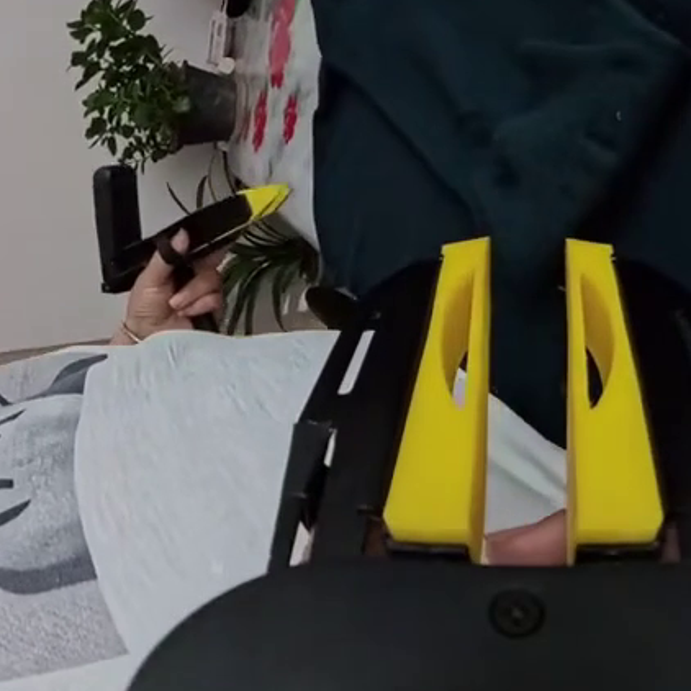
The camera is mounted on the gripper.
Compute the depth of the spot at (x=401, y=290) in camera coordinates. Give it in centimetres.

10.1 centimetres

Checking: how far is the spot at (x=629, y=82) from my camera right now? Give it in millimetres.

120 millimetres

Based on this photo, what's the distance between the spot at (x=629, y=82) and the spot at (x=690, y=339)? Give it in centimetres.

11.0 centimetres

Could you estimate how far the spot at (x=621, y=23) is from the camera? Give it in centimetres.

11.6 centimetres

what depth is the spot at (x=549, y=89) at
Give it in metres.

0.159 metres

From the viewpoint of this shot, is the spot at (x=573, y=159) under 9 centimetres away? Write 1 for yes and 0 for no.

0

